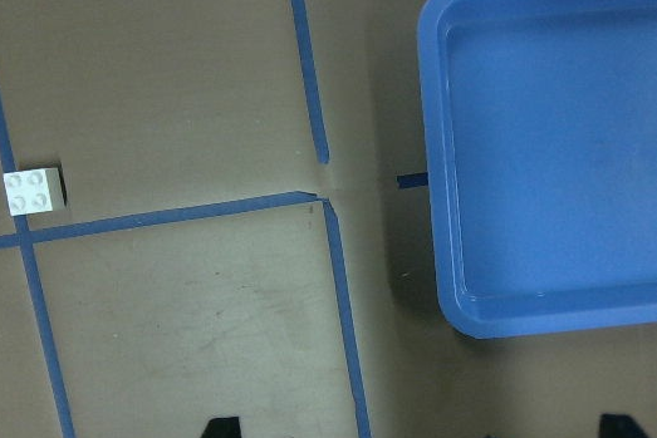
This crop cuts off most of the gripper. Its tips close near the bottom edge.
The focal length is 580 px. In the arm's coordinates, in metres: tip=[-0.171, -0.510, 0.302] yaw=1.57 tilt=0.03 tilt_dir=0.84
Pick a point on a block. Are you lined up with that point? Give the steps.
Block: pixel (32, 191)
Going straight down, the gripper lands at: (384, 235)
Error right in the picture: about -0.275 m
Error up in the picture: about 0.039 m
Picture right, in the arm's axes = (cos(yaw), sin(yaw)) = (cos(1.57), sin(1.57)) = (0.001, 1.000)
Picture up, in the arm's axes = (-sin(yaw), cos(yaw)) = (-1.000, 0.001)
Move = error right * picture right + error up * picture up = -0.275 * (0.001, 1.000) + 0.039 * (-1.000, 0.001) = (-0.039, -0.275) m
New position = tip + move = (-0.171, -0.510) + (-0.039, -0.275) = (-0.210, -0.785) m
Length of the move = sqrt((-0.039)^2 + (-0.275)^2) = 0.278 m
Lined up (within 0.02 m)? 0.278 >= 0.02, so no
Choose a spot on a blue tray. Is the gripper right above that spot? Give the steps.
Blue tray: pixel (598, 101)
Going straight down, the gripper lands at: (384, 235)
Error right in the picture: about 0.169 m
Error up in the picture: about 0.106 m
Picture right, in the arm's axes = (cos(yaw), sin(yaw)) = (cos(1.57), sin(1.57)) = (0.001, 1.000)
Picture up, in the arm's axes = (-sin(yaw), cos(yaw)) = (-1.000, 0.001)
Move = error right * picture right + error up * picture up = 0.169 * (0.001, 1.000) + 0.106 * (-1.000, 0.001) = (-0.106, 0.169) m
New position = tip + move = (-0.171, -0.510) + (-0.106, 0.169) = (-0.277, -0.341) m
Length of the move = sqrt((-0.106)^2 + 0.169^2) = 0.199 m
Lined up (within 0.02 m)? 0.199 >= 0.02, so no
